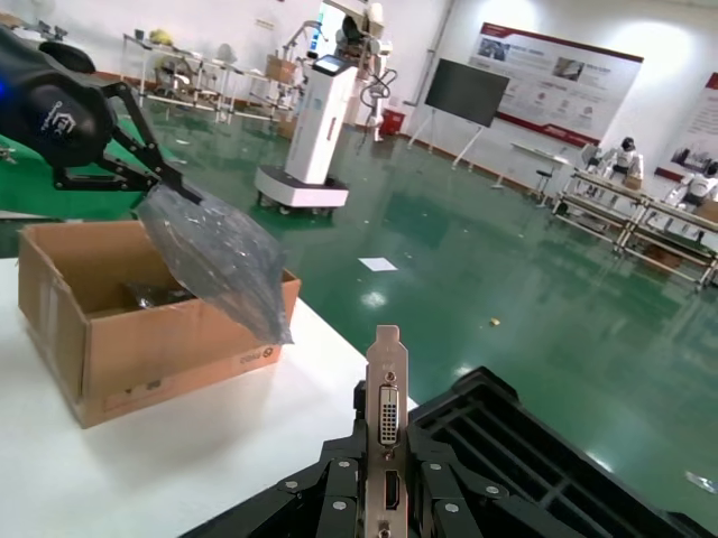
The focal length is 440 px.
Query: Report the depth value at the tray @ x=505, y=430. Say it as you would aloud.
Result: two feet
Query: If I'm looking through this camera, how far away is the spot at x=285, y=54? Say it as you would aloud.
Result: twenty feet
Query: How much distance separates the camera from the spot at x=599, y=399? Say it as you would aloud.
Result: eight feet
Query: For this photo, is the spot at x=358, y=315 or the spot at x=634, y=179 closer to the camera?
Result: the spot at x=358, y=315
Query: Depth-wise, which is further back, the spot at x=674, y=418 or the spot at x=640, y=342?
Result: the spot at x=640, y=342
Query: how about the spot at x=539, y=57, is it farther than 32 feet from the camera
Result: nope
